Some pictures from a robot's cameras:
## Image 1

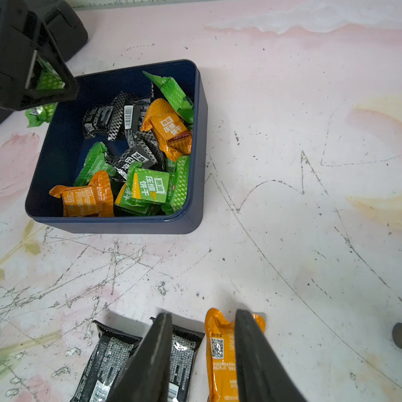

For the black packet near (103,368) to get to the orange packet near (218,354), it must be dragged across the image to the right.
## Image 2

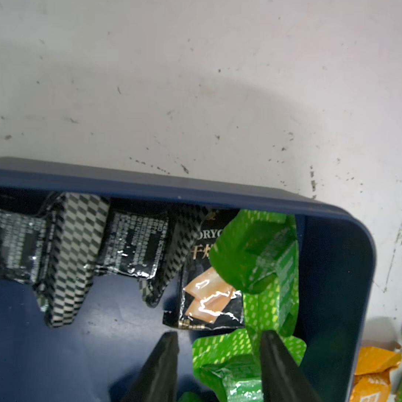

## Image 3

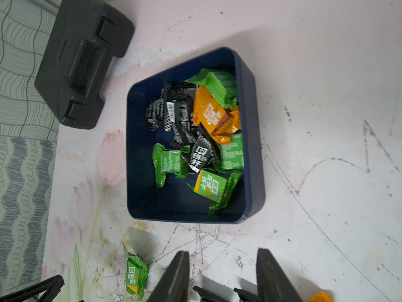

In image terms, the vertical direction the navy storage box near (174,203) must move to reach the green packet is up.
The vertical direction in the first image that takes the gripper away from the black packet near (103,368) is up.
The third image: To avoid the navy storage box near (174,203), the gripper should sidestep right.
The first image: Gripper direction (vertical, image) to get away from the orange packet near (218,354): up.
